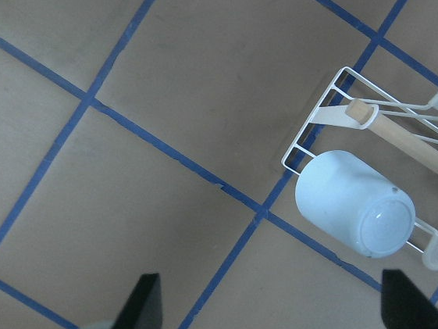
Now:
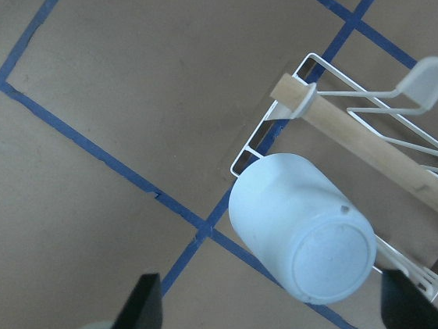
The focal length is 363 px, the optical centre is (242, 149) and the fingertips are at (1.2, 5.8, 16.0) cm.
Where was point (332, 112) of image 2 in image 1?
[390, 125]
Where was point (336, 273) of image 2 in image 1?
[389, 235]
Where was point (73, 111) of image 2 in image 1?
[152, 120]
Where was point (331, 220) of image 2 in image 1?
[386, 198]
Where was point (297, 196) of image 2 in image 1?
[359, 182]
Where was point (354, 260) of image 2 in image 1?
[400, 226]
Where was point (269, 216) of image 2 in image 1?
[338, 197]
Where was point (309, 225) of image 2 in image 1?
[371, 202]
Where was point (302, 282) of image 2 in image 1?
[367, 242]
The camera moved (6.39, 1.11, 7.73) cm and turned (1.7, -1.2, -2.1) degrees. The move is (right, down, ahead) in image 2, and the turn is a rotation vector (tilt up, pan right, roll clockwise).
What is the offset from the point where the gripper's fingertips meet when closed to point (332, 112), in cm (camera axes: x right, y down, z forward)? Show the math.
In image 1: (390, 125)
Lens distortion: small
With the camera's turn undone = (390, 125) rotated by (-1.7, 1.2, 2.1) degrees = (399, 141)
Shift in x = 399 - 332 = 67 px
Pixels from centre = 399 - 242 = 157 px
Depth = (focal length * move right - pixels from centre * move ahead) / shift = (363 * 6.39 - 157 * 7.73) / 67 = (2319.57 - 1213.61) / 67 = 1105.96 / 67 = 16.5 cm
Right of the camera = (x - centre x) * depth / focal length = (332 - 242) * 16.5 / 363 = 4.1 cm
Down from the camera = (y - centre y) * depth / focal length = (112 - 149) * 16.5 / 363 = -1.7 cm
Offset = (right, down, depth) - fingertips = (4.1, -1.7, 16.5) - (1.2, 5.8, 16.0) = (2.9, -7.5, 0.5) cm
Between the fingers? no
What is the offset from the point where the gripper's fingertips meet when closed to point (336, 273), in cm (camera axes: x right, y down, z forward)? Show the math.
In image 1: (389, 235)
Lens distortion: small
With the camera's turn undone = (389, 235) rotated by (-1.7, 1.2, 2.1) degrees = (396, 253)
Shift in x = 396 - 336 = 60 px
Pixels from centre = 396 - 242 = 154 px
Depth = (focal length * move right - pixels from centre * move ahead) / shift = (363 * 6.39 - 154 * 7.73) / 60 = (2319.57 - 1190.42) / 60 = 1129.15 / 60 = 18.8 cm
Right of the camera = (x - centre x) * depth / focal length = (336 - 242) * 18.8 / 363 = 4.9 cm
Down from the camera = (y - centre y) * depth / focal length = (273 - 149) * 18.8 / 363 = 6.4 cm
Offset = (right, down, depth) - fingertips = (4.9, 6.4, 18.8) - (1.2, 5.8, 16.0) = (3.7, 0.6, 2.8) cm
Between the fingers? no
